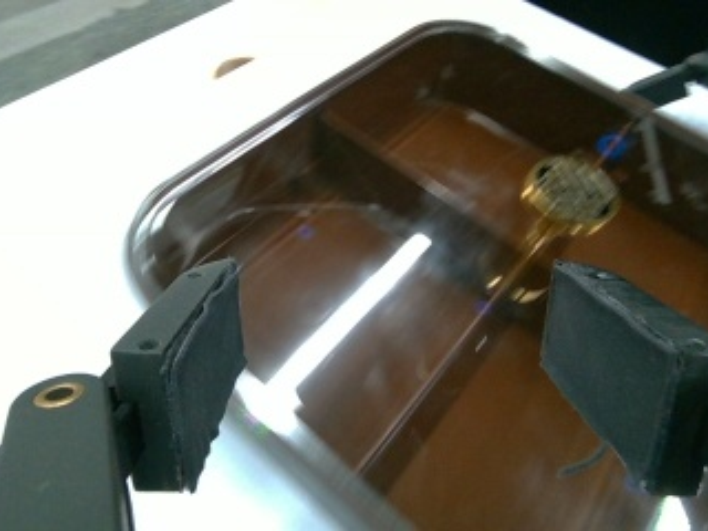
Prompt: How much distance separates the camera from the point at <147, 403>?
Options: 25.6 cm | 3.6 cm | 13.3 cm | 6.9 cm
Response: 6.9 cm

Prompt: Measure the straight-line distance from the point at <536, 91> to the point at <434, 350>.
Options: 96.7 cm | 55.1 cm | 31.4 cm | 17.9 cm
Response: 17.9 cm

Prompt: The point at <299, 324> is how far from the camera?
Options: 23.5 cm | 34.7 cm
Response: 23.5 cm

Prompt: Am I right that the point at <700, 317> is closer to the camera than the point at <94, 350>, or not?
Options: Yes | No
Response: No

Prompt: Work out how far the point at <434, 350> is from the camera's viewpoint.
Options: 45.5 cm | 23.5 cm | 12.1 cm
Response: 23.5 cm

